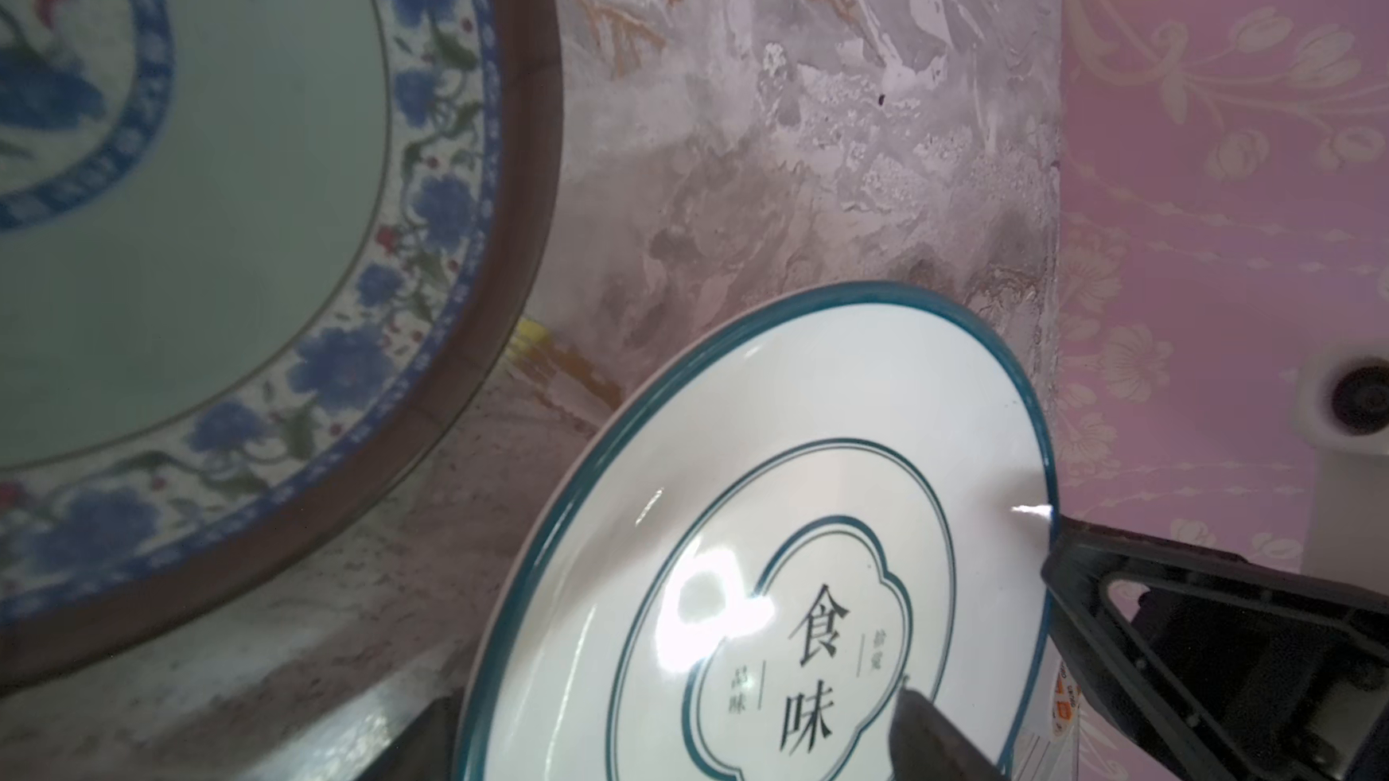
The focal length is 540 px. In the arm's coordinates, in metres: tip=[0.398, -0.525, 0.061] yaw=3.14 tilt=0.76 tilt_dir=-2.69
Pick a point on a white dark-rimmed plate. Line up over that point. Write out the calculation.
White dark-rimmed plate: at (748, 608)
Going straight down, the gripper lands at: (620, 677)
Offset right in the picture ≈ 0.042 m
Offset up in the picture ≈ -0.002 m
Picture right, in the arm's axes = (cos(yaw), sin(yaw)) = (cos(3.14), sin(3.14)) = (-1.000, 0.002)
Picture up, in the arm's axes = (-sin(yaw), cos(yaw)) = (-0.002, -1.000)
Move = offset right × picture right + offset up × picture up = 0.042 × (-1.000, 0.002) + (-0.002) × (-0.002, -1.000) = (-0.042, 0.002) m
Goal = tip + move = (0.398, -0.525) + (-0.042, 0.002) = (0.356, -0.523) m
Distance to move = √((-0.042)² + 0.002²) = 0.042 m
Lined up already (within 0.02 m)? 0.042 ≥ 0.02, so no
